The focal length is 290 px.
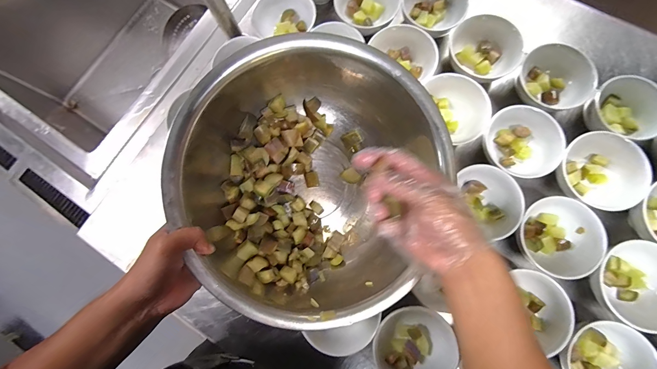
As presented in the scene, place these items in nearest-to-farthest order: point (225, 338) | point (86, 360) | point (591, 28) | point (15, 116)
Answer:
point (86, 360), point (225, 338), point (591, 28), point (15, 116)

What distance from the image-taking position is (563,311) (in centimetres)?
41.7

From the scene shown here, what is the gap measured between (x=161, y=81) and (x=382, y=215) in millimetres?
581

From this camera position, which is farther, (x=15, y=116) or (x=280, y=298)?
(x=15, y=116)

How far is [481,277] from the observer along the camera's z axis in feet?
0.851

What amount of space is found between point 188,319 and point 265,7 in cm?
58.2

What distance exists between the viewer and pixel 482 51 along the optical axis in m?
0.522

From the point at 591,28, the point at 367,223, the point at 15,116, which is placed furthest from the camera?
the point at 15,116

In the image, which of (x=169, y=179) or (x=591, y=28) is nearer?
(x=169, y=179)

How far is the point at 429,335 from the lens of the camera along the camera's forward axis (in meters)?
0.452

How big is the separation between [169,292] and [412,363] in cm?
36.1

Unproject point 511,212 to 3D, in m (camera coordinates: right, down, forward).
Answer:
(0.285, 0.043, 0.448)

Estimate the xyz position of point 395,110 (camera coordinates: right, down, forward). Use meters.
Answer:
(0.087, -0.096, 0.372)

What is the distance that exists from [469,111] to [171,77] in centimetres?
60.2

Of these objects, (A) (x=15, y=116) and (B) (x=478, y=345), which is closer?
(B) (x=478, y=345)

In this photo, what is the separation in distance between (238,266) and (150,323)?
10.7 centimetres

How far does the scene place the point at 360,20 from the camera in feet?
1.803

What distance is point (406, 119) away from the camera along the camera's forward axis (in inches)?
14.48

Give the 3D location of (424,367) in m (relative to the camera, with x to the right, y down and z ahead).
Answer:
(0.145, 0.277, 0.433)

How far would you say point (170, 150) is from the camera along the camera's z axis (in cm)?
30.7

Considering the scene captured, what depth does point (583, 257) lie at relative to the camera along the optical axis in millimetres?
434

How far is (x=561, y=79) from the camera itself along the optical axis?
1.632 feet

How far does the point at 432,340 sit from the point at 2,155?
1.925 metres
